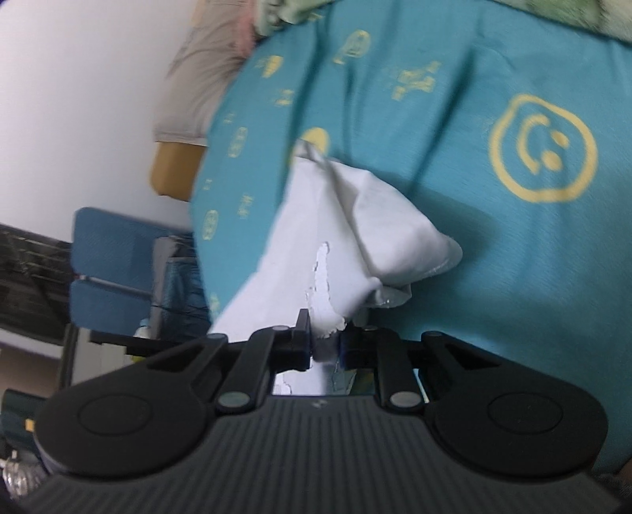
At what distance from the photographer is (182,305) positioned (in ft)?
3.285

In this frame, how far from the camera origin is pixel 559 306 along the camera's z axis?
105 millimetres

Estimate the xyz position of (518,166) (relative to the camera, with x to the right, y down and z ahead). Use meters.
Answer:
(0.114, -0.045, 0.137)

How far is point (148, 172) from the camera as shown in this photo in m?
1.086

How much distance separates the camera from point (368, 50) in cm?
31.8

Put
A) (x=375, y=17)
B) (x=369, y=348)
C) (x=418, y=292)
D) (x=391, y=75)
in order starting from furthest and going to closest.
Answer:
1. (x=375, y=17)
2. (x=391, y=75)
3. (x=418, y=292)
4. (x=369, y=348)

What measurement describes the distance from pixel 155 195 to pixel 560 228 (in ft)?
4.501

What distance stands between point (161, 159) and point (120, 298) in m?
0.752

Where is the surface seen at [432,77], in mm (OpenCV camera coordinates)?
(97, -146, 214)

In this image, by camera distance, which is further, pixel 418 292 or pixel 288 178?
pixel 288 178

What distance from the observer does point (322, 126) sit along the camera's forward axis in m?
0.327

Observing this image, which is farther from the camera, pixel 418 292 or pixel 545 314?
pixel 418 292

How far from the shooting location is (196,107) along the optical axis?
32.98 inches

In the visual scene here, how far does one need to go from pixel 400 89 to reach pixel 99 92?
1224mm

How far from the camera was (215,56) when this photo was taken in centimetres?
79.1

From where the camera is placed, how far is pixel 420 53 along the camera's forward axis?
0.788ft

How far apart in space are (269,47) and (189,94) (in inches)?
13.82
